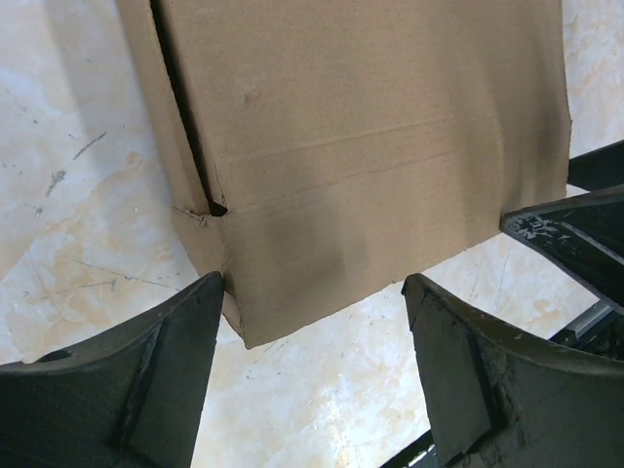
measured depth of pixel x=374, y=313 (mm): 278
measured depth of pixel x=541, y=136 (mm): 240
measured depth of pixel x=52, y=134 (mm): 173
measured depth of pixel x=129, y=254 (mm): 195
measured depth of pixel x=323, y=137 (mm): 157
